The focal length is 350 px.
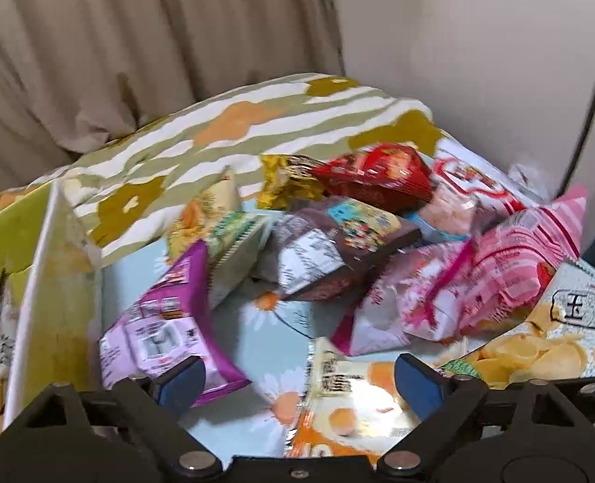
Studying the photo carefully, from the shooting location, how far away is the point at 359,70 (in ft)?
4.315

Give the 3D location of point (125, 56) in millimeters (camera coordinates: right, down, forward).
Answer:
(-618, -694, 1023)

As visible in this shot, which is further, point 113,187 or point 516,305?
point 113,187

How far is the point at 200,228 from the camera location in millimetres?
281

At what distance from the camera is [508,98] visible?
2.392 ft

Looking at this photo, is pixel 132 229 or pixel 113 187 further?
pixel 113 187

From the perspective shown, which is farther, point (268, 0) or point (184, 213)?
point (268, 0)

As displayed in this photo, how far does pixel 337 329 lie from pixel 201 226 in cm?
13.9

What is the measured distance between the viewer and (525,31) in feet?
1.870

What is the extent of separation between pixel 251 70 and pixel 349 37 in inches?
16.67

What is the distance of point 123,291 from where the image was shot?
1.117 feet

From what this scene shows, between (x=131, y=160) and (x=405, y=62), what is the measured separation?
3.113 feet

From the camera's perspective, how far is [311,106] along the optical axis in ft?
3.283

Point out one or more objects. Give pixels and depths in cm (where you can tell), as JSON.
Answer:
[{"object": "purple bag", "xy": [171, 326], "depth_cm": 20.9}, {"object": "orange-and-white bag", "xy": [353, 405]}, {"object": "pale blue daisy cloth", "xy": [278, 330], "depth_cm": 27.7}]

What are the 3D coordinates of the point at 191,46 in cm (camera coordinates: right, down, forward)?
(-42.0, -79.6, 119.9)

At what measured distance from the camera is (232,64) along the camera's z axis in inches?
50.91

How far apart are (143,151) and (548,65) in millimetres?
1135

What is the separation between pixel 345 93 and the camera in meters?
1.025
